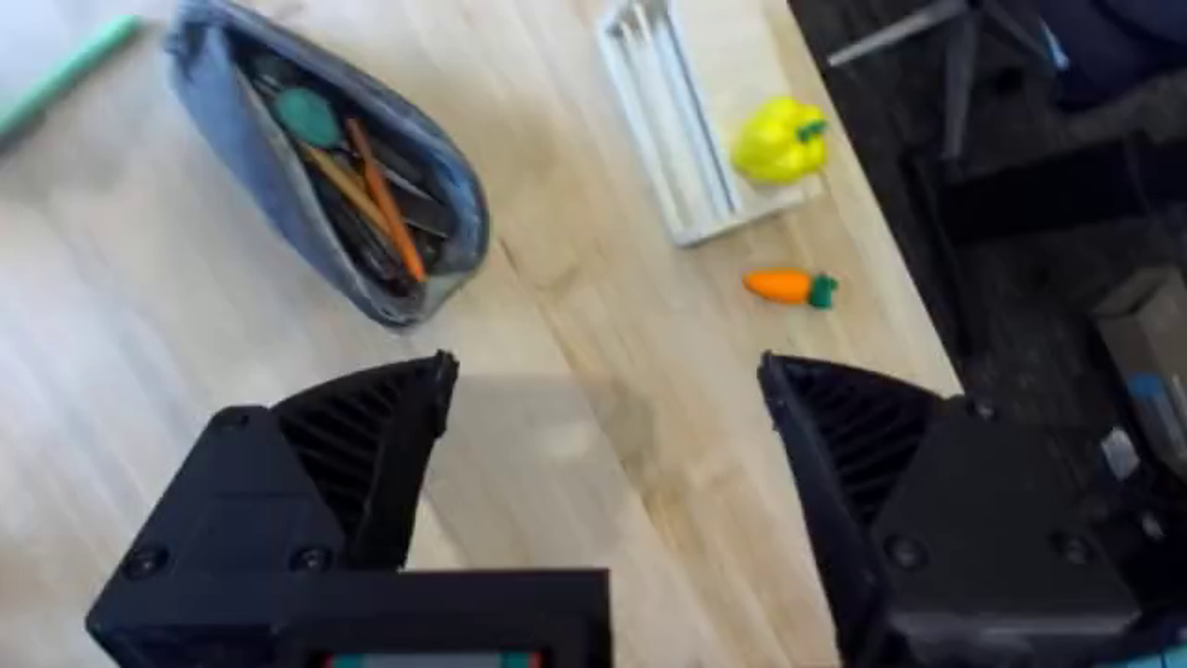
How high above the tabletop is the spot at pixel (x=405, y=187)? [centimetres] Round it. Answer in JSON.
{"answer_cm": 3}
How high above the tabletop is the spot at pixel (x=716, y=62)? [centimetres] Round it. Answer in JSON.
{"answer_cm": 5}
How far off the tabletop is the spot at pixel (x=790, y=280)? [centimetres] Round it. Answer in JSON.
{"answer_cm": 3}
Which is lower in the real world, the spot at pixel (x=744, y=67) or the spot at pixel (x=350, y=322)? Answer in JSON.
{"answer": "spot at pixel (x=350, y=322)"}
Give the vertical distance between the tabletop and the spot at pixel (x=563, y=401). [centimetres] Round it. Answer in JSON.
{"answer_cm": 0}
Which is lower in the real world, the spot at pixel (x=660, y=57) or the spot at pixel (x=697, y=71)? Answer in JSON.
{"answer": "spot at pixel (x=660, y=57)"}
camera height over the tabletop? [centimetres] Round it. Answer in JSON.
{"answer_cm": 50}
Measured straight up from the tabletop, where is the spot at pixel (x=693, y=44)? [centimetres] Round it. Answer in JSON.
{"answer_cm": 5}
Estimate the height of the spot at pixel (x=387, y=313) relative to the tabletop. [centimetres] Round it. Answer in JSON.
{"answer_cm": 4}
